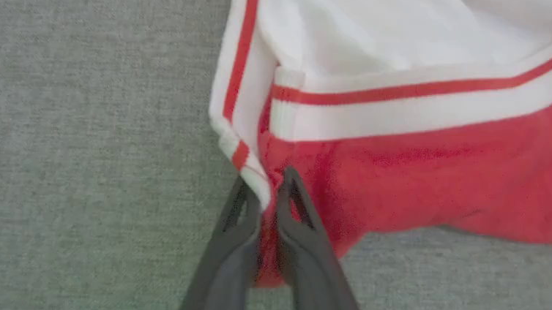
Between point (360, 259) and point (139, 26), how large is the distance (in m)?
0.106

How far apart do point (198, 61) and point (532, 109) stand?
11.3cm

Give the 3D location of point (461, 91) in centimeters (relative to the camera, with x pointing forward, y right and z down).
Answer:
(12.0, 6.0, -2.1)

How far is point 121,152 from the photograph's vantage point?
0.110 m

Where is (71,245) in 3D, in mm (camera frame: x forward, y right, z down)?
(102, -60, 27)

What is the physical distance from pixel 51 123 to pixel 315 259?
0.093 metres

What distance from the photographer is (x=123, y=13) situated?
12.3 cm

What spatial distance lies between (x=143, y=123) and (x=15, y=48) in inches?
2.11

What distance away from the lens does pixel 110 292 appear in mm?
100

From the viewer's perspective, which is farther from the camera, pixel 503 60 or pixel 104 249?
pixel 503 60

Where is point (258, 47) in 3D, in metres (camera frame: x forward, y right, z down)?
(0.123, -0.006, -0.037)

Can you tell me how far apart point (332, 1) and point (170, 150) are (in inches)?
3.03

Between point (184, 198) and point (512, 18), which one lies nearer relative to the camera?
point (184, 198)

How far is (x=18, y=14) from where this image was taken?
119 millimetres

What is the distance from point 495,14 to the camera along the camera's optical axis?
0.131 metres

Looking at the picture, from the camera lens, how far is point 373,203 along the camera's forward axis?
0.358 ft

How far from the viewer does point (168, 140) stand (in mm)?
112

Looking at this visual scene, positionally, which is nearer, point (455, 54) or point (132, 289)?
point (132, 289)

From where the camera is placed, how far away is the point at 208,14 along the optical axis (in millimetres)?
126

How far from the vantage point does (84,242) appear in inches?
4.03
